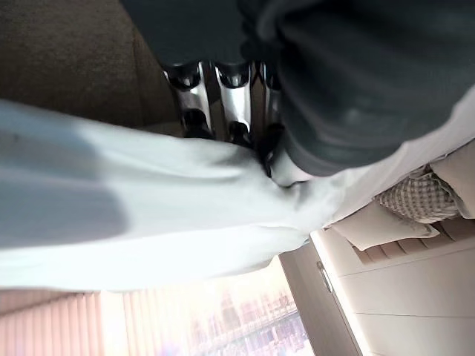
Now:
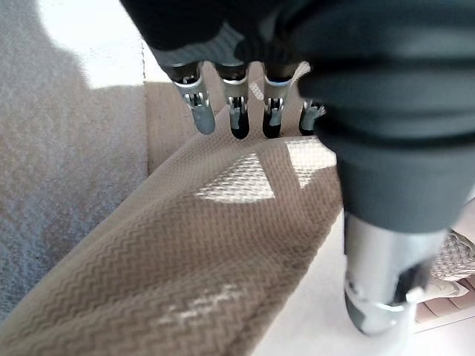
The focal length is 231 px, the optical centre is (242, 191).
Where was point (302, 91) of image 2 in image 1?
on the gripper
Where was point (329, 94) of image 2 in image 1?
on the gripper
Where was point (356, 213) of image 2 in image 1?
on the gripper
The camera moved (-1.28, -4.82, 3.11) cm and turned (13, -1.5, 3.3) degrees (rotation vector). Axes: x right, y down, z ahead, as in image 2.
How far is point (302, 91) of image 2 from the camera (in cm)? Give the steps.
Match in image 1: it moves with the camera, so can't triangulate
Estimated depth ~ 7.3 cm
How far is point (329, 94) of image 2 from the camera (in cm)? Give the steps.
Match in image 1: it moves with the camera, so can't triangulate
Estimated depth ~ 6.4 cm
